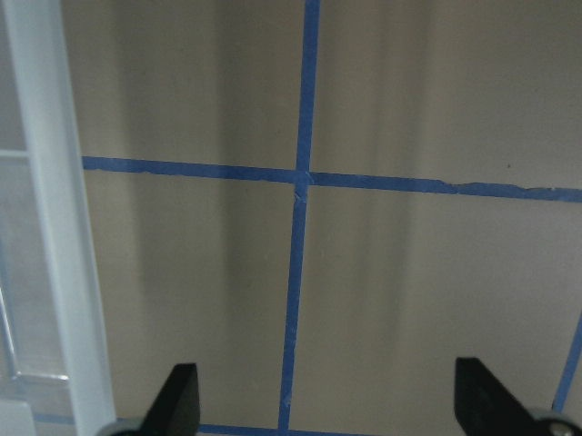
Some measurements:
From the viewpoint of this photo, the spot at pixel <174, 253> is 333mm away.
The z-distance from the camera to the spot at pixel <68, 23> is 283mm.
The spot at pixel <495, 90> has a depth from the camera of 291mm.
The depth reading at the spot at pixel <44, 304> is 348mm.
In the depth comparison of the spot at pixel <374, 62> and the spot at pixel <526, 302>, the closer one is the spot at pixel <374, 62>.
